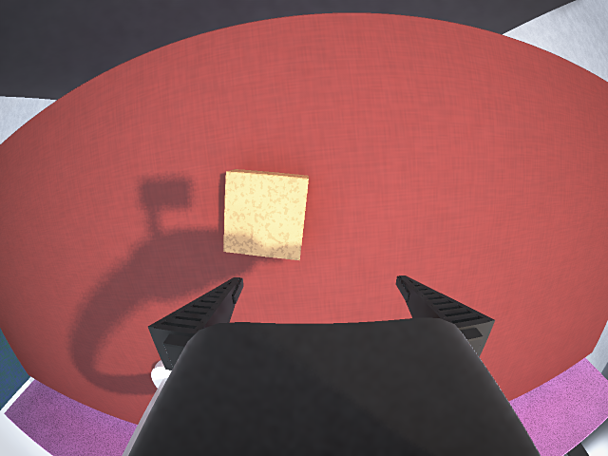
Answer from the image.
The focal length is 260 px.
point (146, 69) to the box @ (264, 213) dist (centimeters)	21.1
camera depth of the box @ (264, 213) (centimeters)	22.2
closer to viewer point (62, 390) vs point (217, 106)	point (217, 106)
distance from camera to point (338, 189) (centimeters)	24.6
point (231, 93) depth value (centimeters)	22.1
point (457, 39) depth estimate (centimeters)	19.4
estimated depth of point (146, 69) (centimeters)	21.1
